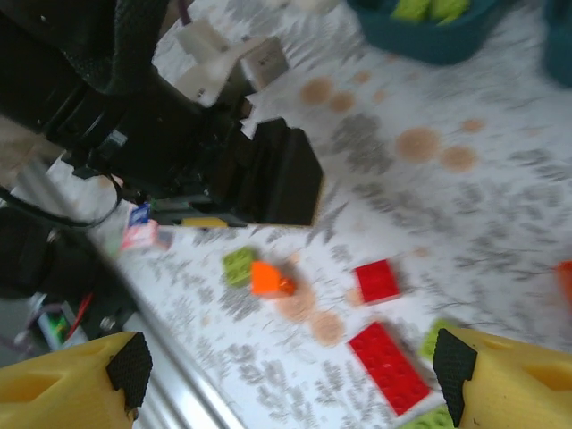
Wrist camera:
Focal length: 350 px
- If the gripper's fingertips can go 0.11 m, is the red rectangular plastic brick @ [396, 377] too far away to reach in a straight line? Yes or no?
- yes
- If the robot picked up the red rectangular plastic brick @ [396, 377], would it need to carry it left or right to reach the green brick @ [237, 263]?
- left
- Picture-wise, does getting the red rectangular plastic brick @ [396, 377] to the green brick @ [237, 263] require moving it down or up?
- up
